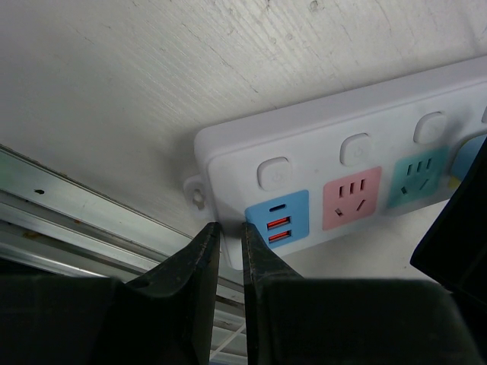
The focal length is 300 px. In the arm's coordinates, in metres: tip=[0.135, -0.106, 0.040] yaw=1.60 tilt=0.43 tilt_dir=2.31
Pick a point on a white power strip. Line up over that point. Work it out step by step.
White power strip: pixel (315, 170)
Going straight down, the gripper lands at: (227, 218)
Offset right in the image ≈ 0.043 m
Offset up in the image ≈ 0.024 m
Image right, in the arm's axes = (cos(yaw), sin(yaw)) = (cos(1.60), sin(1.60)) = (-0.029, 1.000)
Image up, in the arm's axes = (-sin(yaw), cos(yaw)) = (-1.000, -0.029)
Move = offset right × image right + offset up × image up = 0.043 × (-0.029, 1.000) + 0.024 × (-1.000, -0.029) = (-0.025, 0.042) m
Target = tip + move = (0.135, -0.106) + (-0.025, 0.042) = (0.110, -0.064) m
Length of the move = √((-0.025)² + 0.042²) = 0.049 m
Lined up before the move (within 0.02 m)? 0.049 ≥ 0.02, so no
